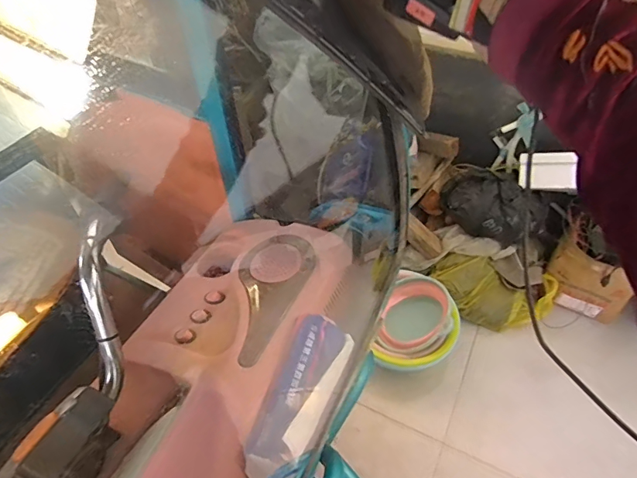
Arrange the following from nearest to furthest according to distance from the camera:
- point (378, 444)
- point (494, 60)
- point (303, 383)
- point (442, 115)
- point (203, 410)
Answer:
point (494, 60)
point (203, 410)
point (303, 383)
point (378, 444)
point (442, 115)

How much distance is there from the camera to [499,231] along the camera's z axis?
4.862ft

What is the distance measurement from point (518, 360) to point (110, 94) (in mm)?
1425

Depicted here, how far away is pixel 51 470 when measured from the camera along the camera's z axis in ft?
1.441

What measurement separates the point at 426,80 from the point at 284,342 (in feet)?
1.160

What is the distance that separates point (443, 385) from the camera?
55.19 inches

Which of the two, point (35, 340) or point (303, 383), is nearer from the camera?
point (303, 383)

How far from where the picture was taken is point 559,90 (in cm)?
27.5

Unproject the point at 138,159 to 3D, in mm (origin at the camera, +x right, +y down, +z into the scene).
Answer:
(-357, -156, 855)

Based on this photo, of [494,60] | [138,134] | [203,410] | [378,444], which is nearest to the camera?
[494,60]

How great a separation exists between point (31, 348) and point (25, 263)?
18.6 centimetres

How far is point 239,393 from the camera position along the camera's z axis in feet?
1.688

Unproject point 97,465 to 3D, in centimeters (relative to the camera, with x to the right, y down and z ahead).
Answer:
(-25.3, 26.0, 49.1)

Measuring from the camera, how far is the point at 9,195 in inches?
40.79

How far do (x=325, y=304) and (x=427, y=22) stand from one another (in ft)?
1.267

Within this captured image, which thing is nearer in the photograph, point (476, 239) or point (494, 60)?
point (494, 60)

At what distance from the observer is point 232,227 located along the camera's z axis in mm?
757

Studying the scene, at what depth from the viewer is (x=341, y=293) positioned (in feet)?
2.090

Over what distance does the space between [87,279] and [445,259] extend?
1311mm

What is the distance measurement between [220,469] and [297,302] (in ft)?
0.743

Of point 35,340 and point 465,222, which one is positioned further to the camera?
point 465,222

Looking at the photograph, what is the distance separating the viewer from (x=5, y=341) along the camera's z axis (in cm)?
89.8

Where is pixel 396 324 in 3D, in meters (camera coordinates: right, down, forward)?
(0.260, 0.287, 1.441)
